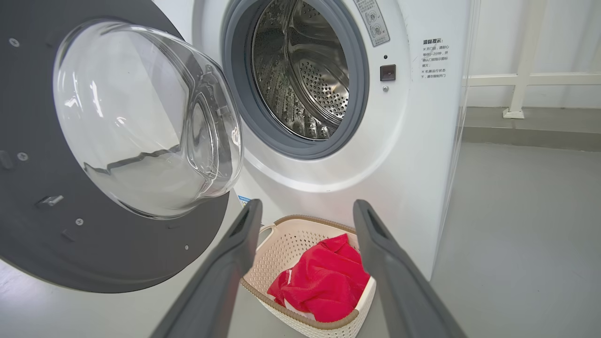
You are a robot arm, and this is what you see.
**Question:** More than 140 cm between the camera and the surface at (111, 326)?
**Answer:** no

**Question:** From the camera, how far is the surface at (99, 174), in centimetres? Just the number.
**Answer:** 24.5

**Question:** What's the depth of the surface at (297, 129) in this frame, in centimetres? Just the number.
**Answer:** 59.4

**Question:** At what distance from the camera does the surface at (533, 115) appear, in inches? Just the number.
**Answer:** 37.7

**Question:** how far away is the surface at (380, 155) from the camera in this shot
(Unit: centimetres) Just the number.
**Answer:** 42.1

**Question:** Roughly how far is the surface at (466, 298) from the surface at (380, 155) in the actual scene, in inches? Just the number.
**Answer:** 15.0

